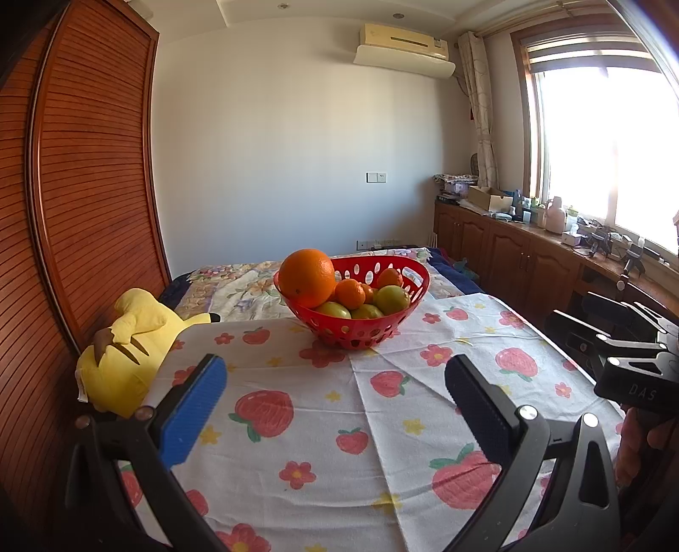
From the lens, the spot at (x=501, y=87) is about 1.38 m away.
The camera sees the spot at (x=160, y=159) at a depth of 1.63 m.
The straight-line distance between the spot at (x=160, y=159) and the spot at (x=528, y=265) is 2.81 m.
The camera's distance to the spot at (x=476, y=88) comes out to 1.52 m.
